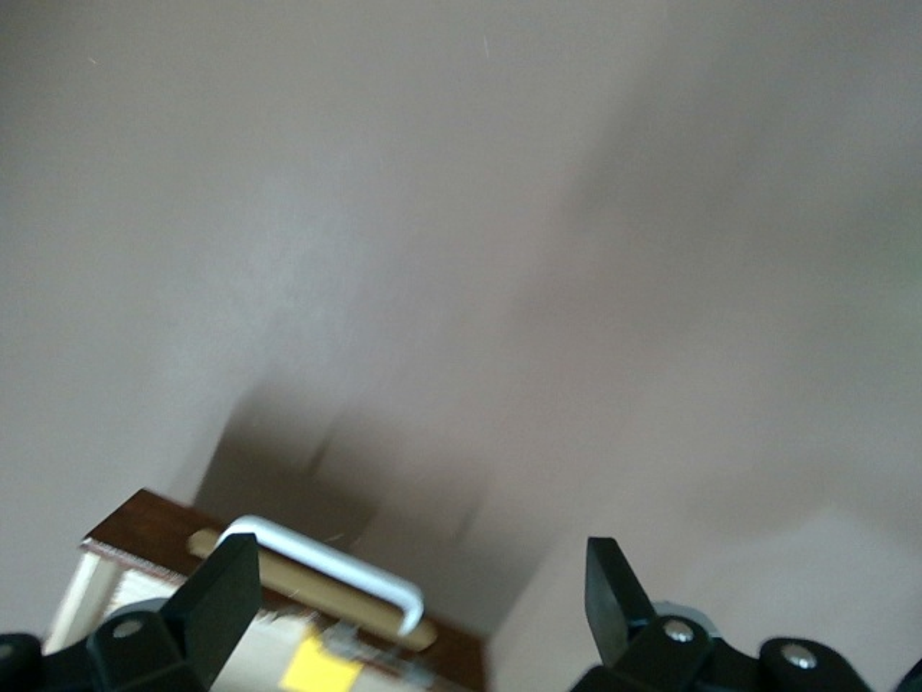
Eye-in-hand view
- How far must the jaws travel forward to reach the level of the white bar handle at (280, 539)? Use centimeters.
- Approximately 25.1 centimetres.
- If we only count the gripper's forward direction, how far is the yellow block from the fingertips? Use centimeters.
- Approximately 24.2 centimetres.
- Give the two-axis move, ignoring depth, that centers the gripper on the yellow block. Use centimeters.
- Jog 10.3 centimetres left and 22.0 centimetres down.
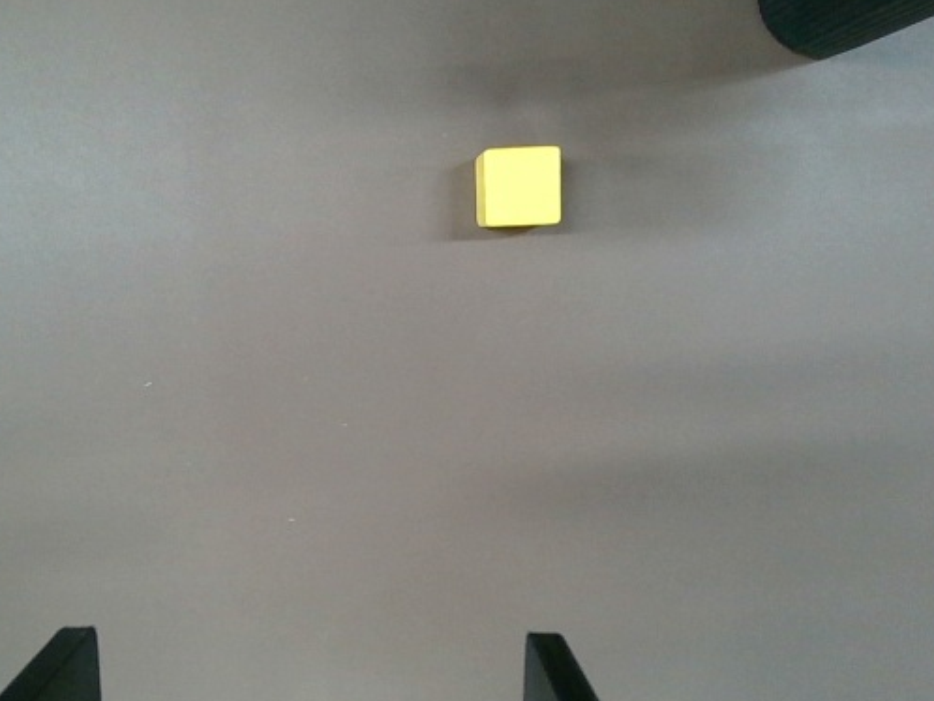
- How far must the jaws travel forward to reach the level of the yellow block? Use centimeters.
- Approximately 32.3 centimetres.
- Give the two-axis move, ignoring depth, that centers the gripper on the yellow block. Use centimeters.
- Jog 11.2 centimetres right and 15.8 centimetres up.
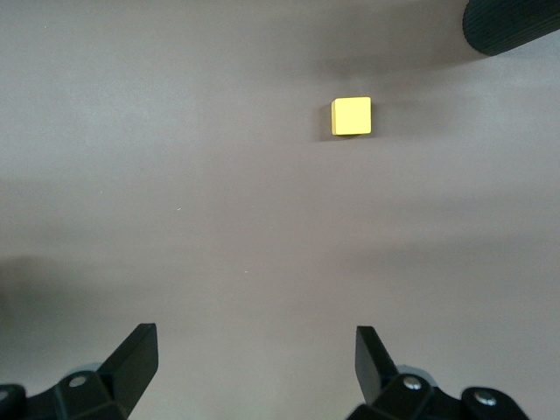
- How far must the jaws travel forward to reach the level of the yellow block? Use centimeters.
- Approximately 32.3 centimetres.
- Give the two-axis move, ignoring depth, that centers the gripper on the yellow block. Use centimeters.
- Jog 10.9 centimetres right and 16.1 centimetres up.
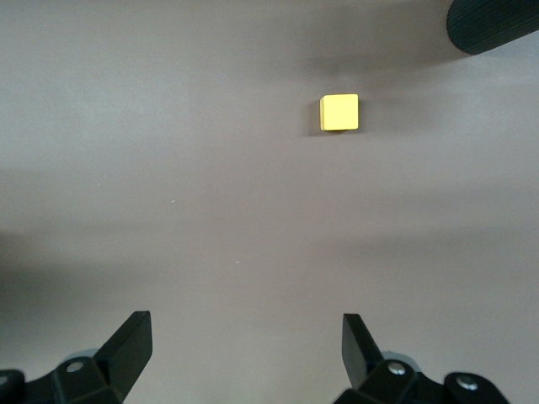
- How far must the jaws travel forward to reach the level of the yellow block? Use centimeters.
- Approximately 32.3 centimetres.
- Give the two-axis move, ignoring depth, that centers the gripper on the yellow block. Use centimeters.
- Jog 11.2 centimetres right and 15.9 centimetres up.
